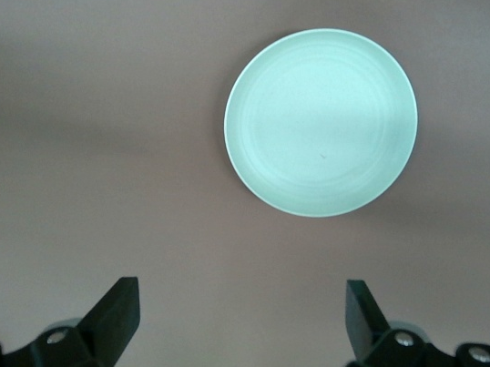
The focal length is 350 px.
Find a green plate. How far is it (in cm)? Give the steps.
Position in the image: (321, 121)
Endpoints: (233, 166), (408, 79)
Span in the image = sqrt((408 - 233)**2 + (166 - 79)**2) = 195 px
Real span ~ 22.5 cm
Depth = focal length * real span / span in the image = 350 * 22.5 / 195 = 40.4 cm
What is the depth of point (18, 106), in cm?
43.1
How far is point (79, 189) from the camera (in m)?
0.464
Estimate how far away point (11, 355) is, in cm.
10.6
